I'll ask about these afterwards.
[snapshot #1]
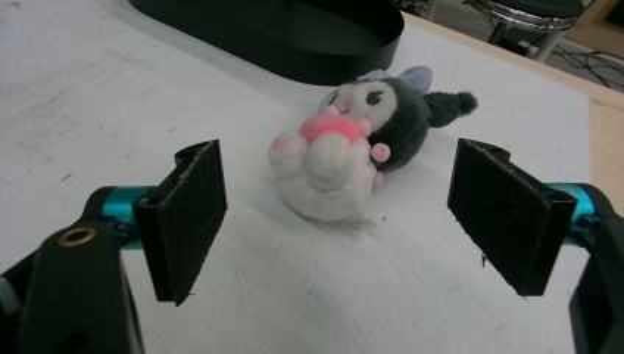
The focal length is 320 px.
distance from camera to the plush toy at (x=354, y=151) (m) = 0.151
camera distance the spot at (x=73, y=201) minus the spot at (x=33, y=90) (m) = -0.049
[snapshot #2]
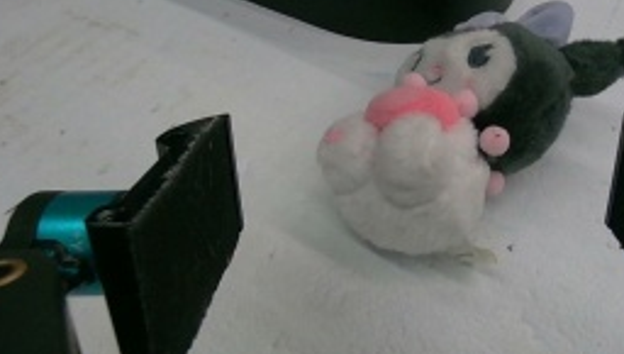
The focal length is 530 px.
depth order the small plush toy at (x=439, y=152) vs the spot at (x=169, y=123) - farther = spot at (x=169, y=123)
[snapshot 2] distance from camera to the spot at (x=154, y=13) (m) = 0.296
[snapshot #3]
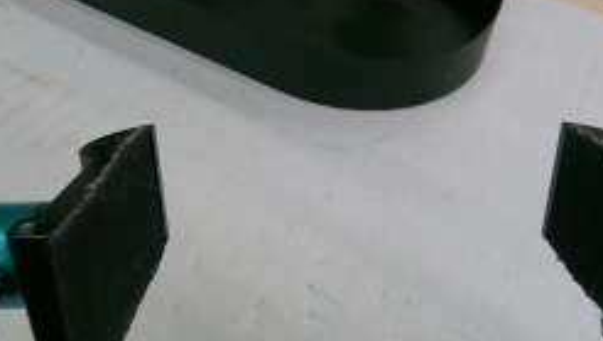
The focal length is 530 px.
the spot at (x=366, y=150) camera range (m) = 0.238
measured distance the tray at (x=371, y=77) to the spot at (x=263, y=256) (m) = 0.097
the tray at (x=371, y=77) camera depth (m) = 0.242
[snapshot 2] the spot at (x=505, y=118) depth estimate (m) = 0.169
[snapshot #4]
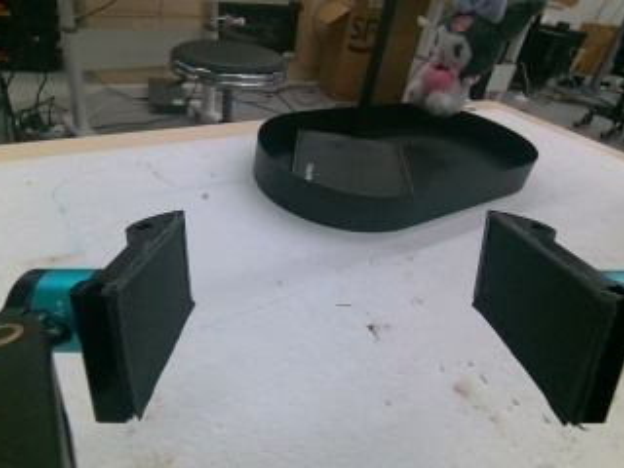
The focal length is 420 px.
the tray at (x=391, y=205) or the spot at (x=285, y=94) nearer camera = tray at (x=391, y=205)
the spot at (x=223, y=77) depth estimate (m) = 1.038
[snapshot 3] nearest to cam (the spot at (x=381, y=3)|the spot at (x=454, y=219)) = spot at (x=454, y=219)
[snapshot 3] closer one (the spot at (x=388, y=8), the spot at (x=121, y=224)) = spot at (x=121, y=224)
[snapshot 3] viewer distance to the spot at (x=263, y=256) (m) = 0.198
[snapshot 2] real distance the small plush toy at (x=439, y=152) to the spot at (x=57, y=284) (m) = 0.107
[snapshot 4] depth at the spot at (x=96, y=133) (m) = 1.732
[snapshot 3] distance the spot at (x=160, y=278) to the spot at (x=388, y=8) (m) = 0.212
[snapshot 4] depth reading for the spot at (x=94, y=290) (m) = 0.071
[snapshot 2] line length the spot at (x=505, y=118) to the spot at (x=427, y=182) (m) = 0.041
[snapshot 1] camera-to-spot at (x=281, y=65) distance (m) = 0.258
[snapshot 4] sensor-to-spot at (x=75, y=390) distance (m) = 0.168
